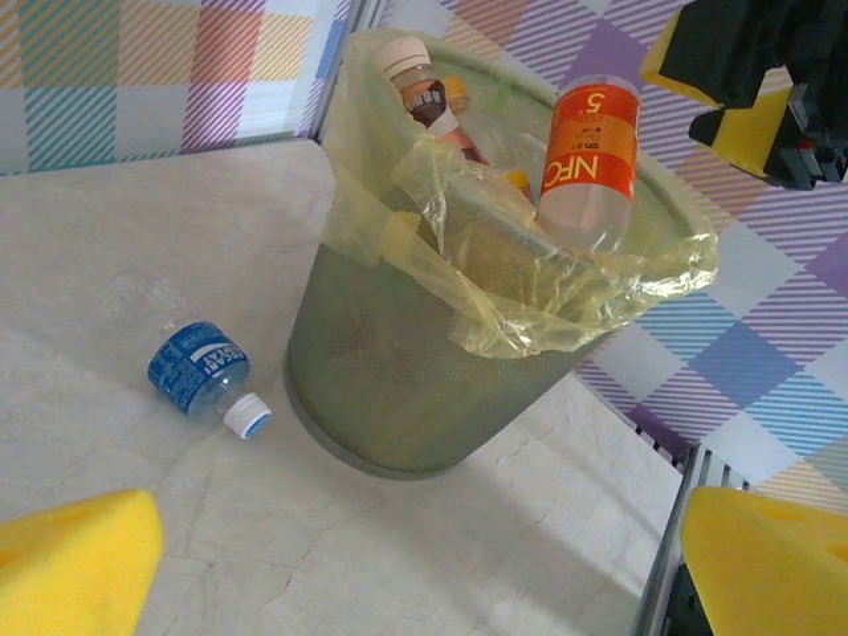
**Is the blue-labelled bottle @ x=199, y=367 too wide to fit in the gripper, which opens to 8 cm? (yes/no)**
no

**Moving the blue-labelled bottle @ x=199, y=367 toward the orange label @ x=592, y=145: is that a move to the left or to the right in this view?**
right

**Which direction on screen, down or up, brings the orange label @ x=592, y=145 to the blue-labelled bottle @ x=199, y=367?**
down

